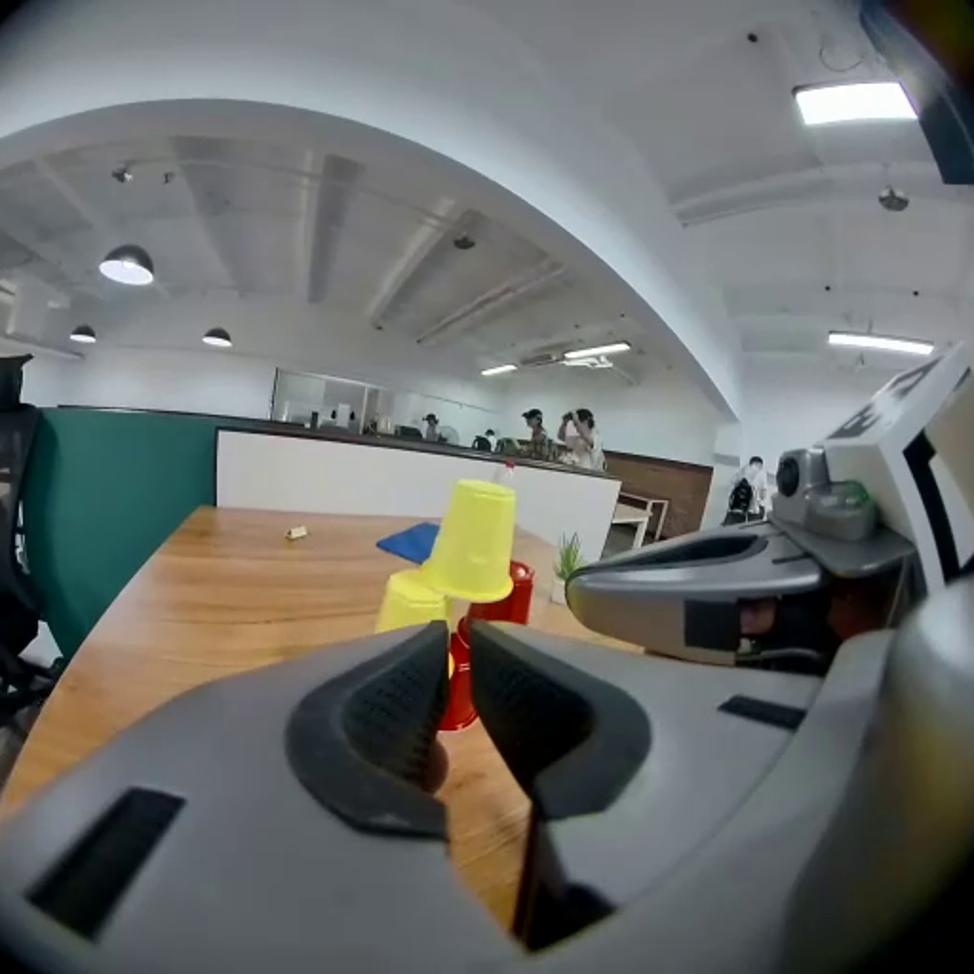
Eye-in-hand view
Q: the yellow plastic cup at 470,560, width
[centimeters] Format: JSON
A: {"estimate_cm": 5.3}
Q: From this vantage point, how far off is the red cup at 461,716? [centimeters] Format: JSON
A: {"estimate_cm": 22.6}
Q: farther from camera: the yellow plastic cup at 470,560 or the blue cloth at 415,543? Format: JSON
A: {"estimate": "blue cloth"}
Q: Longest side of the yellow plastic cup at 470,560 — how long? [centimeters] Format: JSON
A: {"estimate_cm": 8.2}
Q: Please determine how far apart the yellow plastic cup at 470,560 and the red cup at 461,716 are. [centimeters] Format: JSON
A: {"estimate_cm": 17.0}
